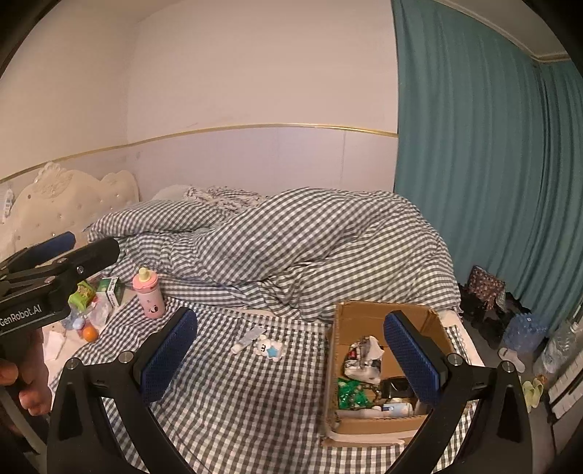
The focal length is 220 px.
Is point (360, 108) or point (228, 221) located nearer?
point (228, 221)

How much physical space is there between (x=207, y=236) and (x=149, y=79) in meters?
1.675

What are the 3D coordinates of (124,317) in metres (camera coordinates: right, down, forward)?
(-0.534, 0.232, 0.549)

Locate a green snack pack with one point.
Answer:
[82, 295]

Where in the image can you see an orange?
[89, 333]

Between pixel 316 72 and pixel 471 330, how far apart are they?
2011mm

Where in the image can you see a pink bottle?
[148,293]

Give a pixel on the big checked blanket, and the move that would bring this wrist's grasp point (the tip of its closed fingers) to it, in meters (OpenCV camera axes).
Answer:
(292, 237), offset (0.001, -0.055, 0.440)

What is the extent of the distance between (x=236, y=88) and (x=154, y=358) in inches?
60.50

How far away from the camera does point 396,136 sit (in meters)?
1.132

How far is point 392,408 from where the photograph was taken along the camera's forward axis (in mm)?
302

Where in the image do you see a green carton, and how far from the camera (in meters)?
[111, 290], 0.565 meters

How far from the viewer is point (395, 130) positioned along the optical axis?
1.123m

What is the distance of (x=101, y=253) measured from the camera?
0.104 meters

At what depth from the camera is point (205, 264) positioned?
60.2cm

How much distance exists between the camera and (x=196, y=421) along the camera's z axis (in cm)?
31.5

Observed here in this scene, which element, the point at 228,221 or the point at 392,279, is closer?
the point at 392,279

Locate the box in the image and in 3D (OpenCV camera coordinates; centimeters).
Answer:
(364, 319), at (16.4, 16.6, 46.4)

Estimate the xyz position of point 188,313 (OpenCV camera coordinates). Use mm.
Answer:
(-51, 34, 100)

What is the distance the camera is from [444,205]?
4.199 feet

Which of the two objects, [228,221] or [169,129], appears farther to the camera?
[169,129]

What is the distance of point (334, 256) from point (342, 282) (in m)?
0.071

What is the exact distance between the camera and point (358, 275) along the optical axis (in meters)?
0.544
